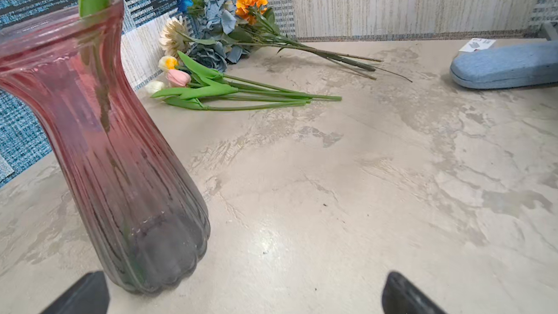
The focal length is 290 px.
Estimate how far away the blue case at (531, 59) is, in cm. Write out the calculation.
True size ≈ 5.1 cm
Edge pixels: (530, 43), (535, 85)
Size in pixels = √((535 − 530)² + (85 − 43)²) = 42 px
Distance from the camera = focal length × true size ÷ size in pixels = 290 × 5.1 ÷ 42 = 35.2 cm
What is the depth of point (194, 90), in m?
0.52
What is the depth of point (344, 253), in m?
0.25
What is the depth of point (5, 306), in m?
0.28
